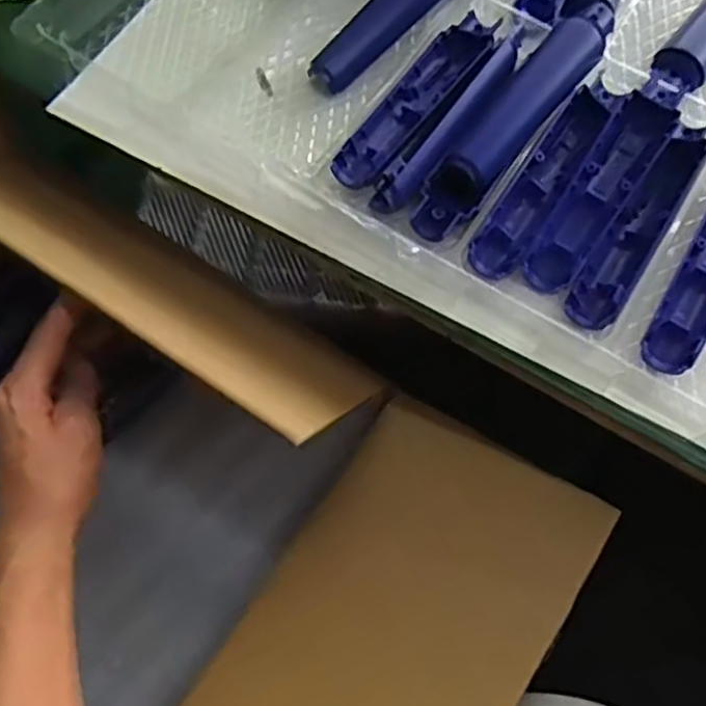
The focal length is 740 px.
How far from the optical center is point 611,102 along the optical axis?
0.491 meters

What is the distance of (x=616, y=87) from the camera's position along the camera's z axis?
51.4 centimetres

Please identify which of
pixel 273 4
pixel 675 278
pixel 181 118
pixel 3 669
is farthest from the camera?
pixel 273 4

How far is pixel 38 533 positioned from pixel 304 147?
11.39 inches

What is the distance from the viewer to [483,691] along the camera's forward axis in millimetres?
472

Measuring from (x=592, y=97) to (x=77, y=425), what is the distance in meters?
0.394

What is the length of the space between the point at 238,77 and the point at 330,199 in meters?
0.133

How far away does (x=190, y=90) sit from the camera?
51.3 cm

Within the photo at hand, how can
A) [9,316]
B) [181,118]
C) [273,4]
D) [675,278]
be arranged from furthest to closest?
1. [9,316]
2. [273,4]
3. [181,118]
4. [675,278]

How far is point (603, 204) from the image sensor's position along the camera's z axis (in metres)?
0.464

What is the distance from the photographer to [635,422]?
430 mm

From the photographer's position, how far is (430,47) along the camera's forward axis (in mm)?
513

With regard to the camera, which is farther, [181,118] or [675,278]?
[181,118]

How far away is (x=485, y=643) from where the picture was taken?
48.4cm

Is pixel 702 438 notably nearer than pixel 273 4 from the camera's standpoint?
Yes

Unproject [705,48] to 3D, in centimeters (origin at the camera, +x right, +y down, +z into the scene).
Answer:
(24.6, -21.2, 51.5)

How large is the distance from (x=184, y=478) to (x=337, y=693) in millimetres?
205

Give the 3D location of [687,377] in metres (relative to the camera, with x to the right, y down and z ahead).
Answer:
(0.200, 0.015, 0.439)

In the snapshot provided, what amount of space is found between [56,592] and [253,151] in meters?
0.300

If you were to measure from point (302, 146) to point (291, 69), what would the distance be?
0.244ft

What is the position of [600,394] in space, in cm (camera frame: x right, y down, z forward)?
(14.3, 2.4, 42.7)

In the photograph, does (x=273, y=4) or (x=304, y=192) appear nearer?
(x=304, y=192)

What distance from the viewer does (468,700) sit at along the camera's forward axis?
47.2 cm
